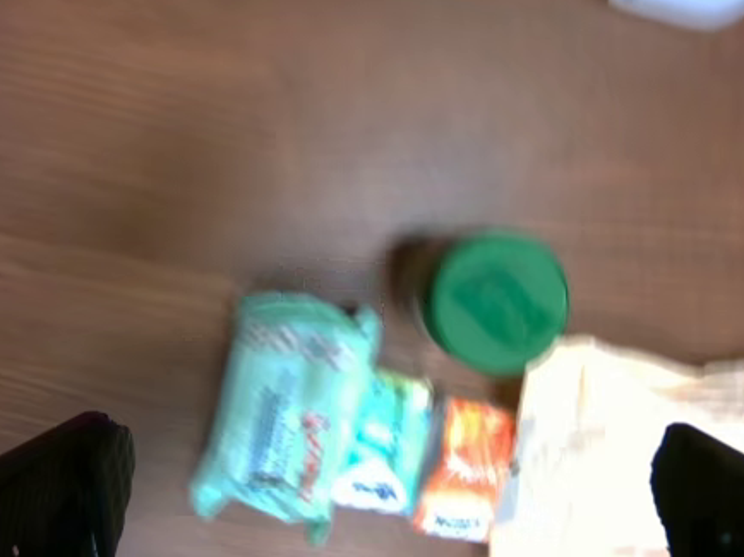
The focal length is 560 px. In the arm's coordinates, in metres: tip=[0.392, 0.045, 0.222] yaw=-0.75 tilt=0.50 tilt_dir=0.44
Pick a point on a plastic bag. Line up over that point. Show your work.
Plastic bag: pixel (304, 345)
Where the gripper would land: (308, 314)
Error right in the picture: about -0.002 m
Error up in the picture: about -0.015 m
Picture right, in the arm's axes = (cos(yaw), sin(yaw)) = (cos(-0.75), sin(-0.75)) = (0.732, -0.682)
Picture up, in the arm's axes = (-sin(yaw), cos(yaw)) = (0.682, 0.732)
Move = error right * picture right + error up * picture up = -0.002 * (0.732, -0.682) + (-0.015) * (0.682, 0.732) = (-0.012, -0.010) m
Goal = tip + move = (0.392, 0.045) + (-0.012, -0.010) = (0.380, 0.035) m
Distance to move = sqrt((-0.012)^2 + (-0.010)^2) = 0.016 m
Lined up before moving (within 0.02 m)? 0.016 < 0.02, so yes
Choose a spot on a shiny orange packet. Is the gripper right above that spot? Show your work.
Shiny orange packet: pixel (456, 511)
Where the gripper would land: (308, 314)
Error right in the picture: about 0.084 m
Error up in the picture: about -0.113 m
Picture right, in the arm's axes = (cos(yaw), sin(yaw)) = (cos(-0.75), sin(-0.75)) = (0.732, -0.682)
Picture up, in the arm's axes = (-sin(yaw), cos(yaw)) = (0.682, 0.732)
Move = error right * picture right + error up * picture up = 0.084 * (0.732, -0.682) + (-0.113) * (0.682, 0.732) = (-0.016, -0.140) m
Goal = tip + move = (0.392, 0.045) + (-0.016, -0.140) = (0.376, -0.095) m
Distance to move = sqrt((-0.016)^2 + (-0.140)^2) = 0.141 m
Lined up (within 0.02 m)? 0.141 >= 0.02, so no
